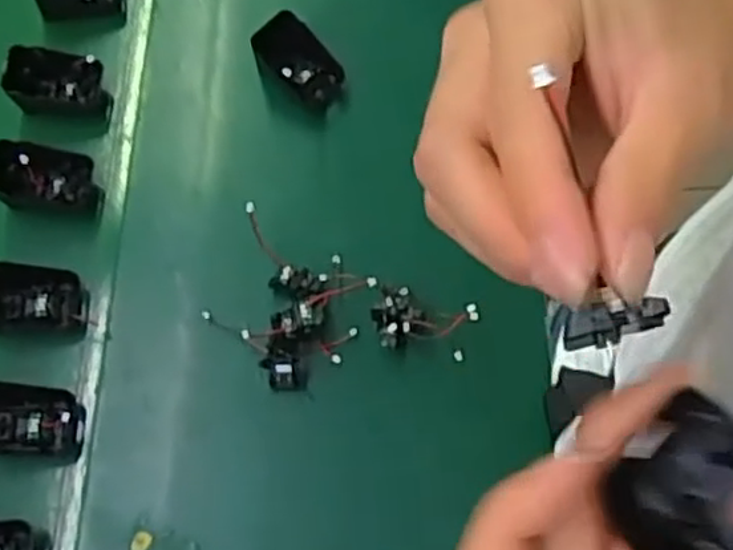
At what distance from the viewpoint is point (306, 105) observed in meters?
0.62

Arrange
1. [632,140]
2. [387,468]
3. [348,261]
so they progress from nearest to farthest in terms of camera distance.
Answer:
[632,140] < [387,468] < [348,261]

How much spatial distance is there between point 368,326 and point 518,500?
35.2 centimetres

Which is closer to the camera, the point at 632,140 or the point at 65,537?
the point at 632,140

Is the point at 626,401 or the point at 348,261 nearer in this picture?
the point at 626,401

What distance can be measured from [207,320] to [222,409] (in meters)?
0.06

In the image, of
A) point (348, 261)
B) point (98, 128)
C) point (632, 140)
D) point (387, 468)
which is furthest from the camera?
point (98, 128)

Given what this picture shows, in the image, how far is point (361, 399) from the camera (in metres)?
0.53

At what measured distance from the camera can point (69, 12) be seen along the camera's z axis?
656 millimetres

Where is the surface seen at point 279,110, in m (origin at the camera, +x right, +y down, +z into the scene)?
(-0.065, -0.123, 0.619)

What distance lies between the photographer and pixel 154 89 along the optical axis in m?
0.63

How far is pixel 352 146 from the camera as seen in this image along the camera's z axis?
2.030ft

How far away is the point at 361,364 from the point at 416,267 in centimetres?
7.6

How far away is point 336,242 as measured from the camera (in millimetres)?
575

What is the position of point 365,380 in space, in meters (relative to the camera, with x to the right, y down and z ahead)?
(0.000, 0.068, 0.538)

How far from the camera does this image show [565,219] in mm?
179

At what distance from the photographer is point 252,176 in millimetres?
600

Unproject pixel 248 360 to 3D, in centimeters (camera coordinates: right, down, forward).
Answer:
(-7.7, 5.6, 54.9)

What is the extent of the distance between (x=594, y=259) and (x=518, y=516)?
6.6cm

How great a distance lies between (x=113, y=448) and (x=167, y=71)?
0.29 metres

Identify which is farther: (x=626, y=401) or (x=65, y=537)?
(x=65, y=537)

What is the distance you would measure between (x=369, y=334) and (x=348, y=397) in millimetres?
44

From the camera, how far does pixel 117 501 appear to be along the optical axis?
0.52m
